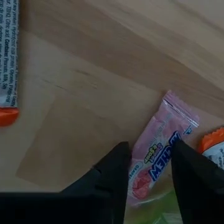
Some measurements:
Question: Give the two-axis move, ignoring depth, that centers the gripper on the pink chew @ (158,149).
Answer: Right 0.8cm, down 0.2cm

